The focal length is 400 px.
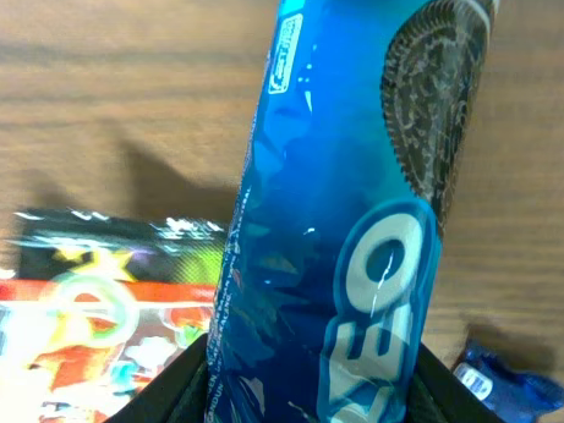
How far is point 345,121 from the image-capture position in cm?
6.2

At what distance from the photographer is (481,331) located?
156 mm

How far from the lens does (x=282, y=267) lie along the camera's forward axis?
65 mm

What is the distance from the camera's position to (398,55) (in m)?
0.06

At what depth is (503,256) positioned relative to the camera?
156 mm

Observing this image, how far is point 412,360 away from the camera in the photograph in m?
0.07

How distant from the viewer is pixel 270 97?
0.226 ft

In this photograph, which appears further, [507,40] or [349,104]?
[507,40]

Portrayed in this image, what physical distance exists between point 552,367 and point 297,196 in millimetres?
150

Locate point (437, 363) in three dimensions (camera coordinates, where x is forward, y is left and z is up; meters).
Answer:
(0.075, -0.030, -0.030)

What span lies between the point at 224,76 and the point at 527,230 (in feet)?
0.48

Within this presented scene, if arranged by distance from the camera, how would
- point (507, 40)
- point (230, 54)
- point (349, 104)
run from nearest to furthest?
point (349, 104) < point (507, 40) < point (230, 54)

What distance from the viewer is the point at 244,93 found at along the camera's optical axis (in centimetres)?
18.3

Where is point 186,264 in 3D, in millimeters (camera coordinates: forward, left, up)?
(149, 35, -20)

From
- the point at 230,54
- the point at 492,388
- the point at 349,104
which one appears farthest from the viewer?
the point at 230,54

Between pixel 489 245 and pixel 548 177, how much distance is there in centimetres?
3.6

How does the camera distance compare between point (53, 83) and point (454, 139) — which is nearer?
point (454, 139)

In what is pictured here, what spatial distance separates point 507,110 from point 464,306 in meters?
0.08

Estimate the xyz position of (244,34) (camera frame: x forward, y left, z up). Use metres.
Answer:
(0.185, 0.017, 0.082)

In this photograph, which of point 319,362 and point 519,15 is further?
point 519,15

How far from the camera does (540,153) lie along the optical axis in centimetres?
15.5

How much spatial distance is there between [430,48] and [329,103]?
1.8cm

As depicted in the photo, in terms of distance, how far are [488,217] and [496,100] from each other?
48mm
